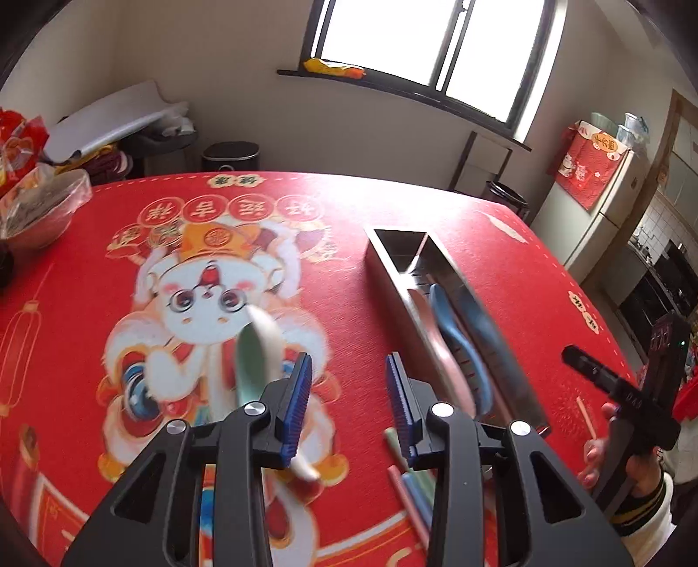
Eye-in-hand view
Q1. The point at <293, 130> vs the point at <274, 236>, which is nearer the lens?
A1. Looking at the point at <293, 130> and the point at <274, 236>, what sits nearer the lens is the point at <274, 236>.

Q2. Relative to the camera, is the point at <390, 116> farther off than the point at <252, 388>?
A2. yes

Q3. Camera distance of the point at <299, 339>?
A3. Relative to the camera, the point at <299, 339> sits at a depth of 233 mm.

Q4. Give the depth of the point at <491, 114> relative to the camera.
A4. The point at <491, 114> has a depth from the camera of 1235 mm.

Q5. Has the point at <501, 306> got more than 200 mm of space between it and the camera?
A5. yes

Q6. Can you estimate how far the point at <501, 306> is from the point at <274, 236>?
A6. The 3D distance between the point at <274, 236> and the point at <501, 306> comes to 322 mm.

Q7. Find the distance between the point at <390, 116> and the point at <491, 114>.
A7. The distance separating the point at <390, 116> and the point at <491, 114> is roughly 787 mm.

